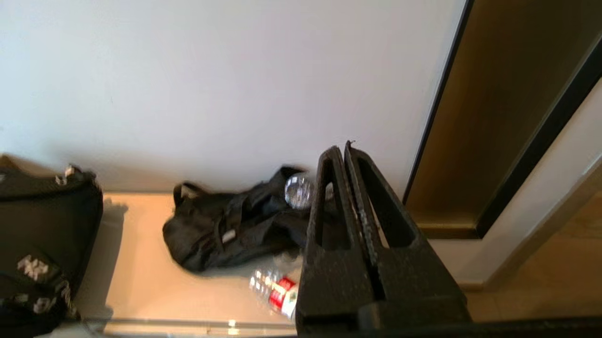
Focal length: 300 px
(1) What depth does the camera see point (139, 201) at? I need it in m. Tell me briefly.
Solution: Point (139, 201) sits about 0.862 meters away.
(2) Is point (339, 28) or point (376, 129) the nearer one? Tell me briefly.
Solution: Should be point (339, 28).
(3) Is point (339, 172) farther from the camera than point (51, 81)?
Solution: nope
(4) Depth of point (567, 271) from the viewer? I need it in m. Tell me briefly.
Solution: 1.532 meters or so.
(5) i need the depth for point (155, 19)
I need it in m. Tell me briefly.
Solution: About 0.525 meters from the camera.
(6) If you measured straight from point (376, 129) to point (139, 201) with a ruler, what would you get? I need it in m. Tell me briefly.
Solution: Approximately 0.680 meters.
